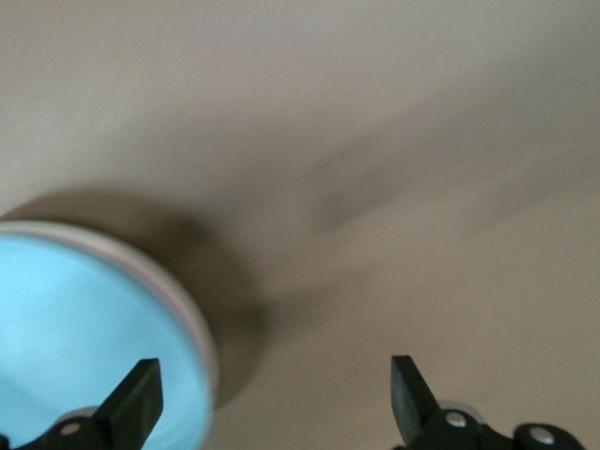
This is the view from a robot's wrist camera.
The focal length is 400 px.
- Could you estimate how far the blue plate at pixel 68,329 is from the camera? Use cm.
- 24.8 cm
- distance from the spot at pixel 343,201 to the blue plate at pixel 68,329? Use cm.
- 18.9 cm
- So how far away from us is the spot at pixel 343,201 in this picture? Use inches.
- 9.1 in
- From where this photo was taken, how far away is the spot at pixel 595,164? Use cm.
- 21.6 cm
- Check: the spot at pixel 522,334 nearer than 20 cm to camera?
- no
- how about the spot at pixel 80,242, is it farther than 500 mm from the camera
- no
